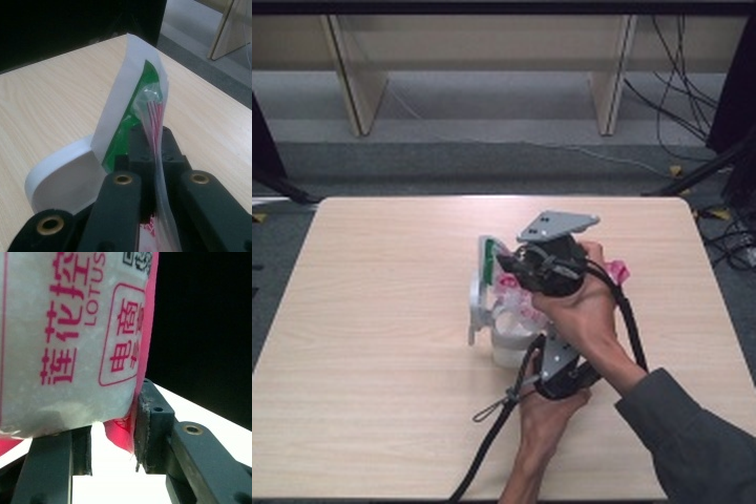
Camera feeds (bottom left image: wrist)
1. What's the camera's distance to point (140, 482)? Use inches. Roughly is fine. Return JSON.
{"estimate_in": 7}
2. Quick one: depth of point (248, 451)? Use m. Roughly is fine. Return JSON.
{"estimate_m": 0.25}
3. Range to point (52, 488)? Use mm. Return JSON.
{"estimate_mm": 49}
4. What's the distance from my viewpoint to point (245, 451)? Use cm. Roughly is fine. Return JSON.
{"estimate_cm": 25}
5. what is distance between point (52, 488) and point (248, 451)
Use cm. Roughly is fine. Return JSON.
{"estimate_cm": 25}
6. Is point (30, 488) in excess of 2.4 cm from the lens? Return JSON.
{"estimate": true}
